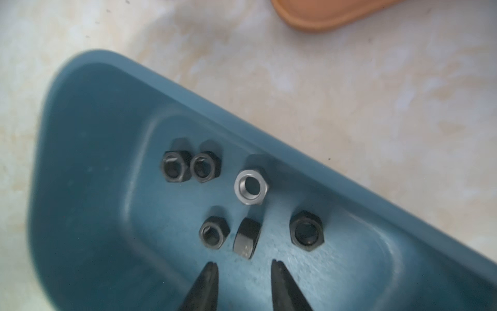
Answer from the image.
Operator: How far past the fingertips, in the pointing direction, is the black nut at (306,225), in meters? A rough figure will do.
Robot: Approx. 0.03 meters.
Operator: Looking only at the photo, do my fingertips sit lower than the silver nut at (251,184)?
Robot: Yes.
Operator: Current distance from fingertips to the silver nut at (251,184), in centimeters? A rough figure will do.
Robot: 5 centimeters away.
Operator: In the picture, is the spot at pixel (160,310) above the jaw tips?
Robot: No.
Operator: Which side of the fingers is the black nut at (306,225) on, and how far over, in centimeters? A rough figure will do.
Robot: For the black nut at (306,225): 4 centimeters to the right.
